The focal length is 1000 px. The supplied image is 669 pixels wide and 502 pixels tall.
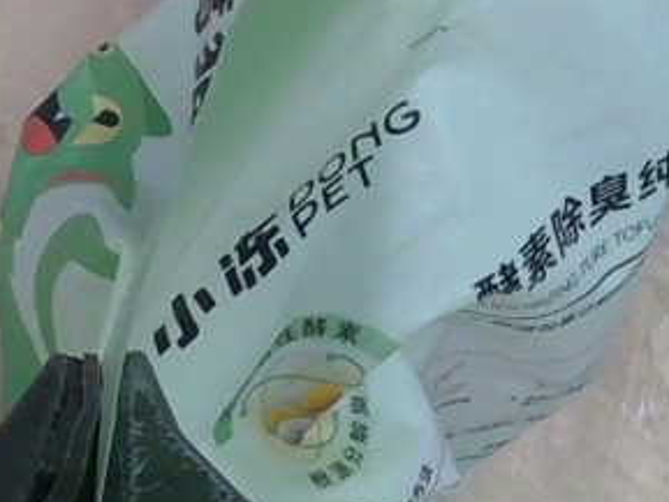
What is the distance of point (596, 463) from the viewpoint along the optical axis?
15.85 inches

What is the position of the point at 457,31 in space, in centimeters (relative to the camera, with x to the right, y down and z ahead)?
(2.1, -3.9, 18.0)

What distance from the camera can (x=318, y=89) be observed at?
0.16m

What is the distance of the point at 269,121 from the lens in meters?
0.16

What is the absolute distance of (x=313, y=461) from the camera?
202 millimetres

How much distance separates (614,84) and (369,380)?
0.07m

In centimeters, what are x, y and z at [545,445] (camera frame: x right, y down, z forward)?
(7.7, 7.3, 39.9)

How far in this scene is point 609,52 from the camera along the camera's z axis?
20.2 cm

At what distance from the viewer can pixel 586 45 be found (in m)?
0.20

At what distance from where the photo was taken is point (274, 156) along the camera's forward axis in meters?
0.16

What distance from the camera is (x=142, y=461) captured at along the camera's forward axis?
0.10 metres

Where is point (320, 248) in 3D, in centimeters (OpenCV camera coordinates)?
(-0.3, -0.1, 17.8)

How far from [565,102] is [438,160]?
0.03 meters

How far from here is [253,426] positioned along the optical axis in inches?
7.59

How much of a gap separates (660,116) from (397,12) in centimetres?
7.4
